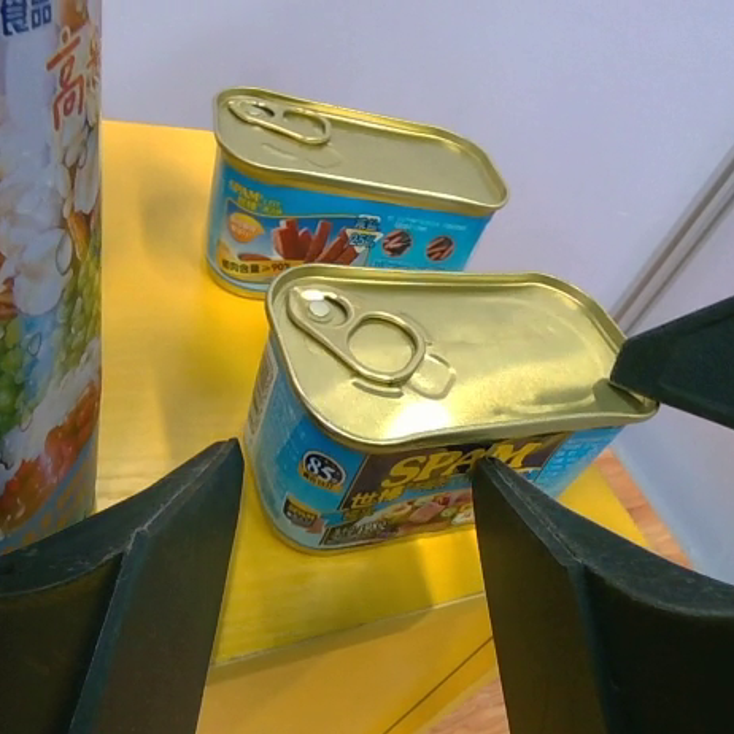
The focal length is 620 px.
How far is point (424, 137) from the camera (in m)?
0.24
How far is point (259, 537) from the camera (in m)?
0.16
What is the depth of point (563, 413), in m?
0.14
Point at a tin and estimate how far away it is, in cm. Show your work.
Pixel: (320, 181)
Edges: (213, 189), (500, 205)
Size in pixels = √((500 - 213)² + (205 - 189)²) = 287 px
Physical size ≈ 9.4 cm
Depth = focal length × physical size / size in pixels = 620 × 9.4 / 287 = 20.3 cm
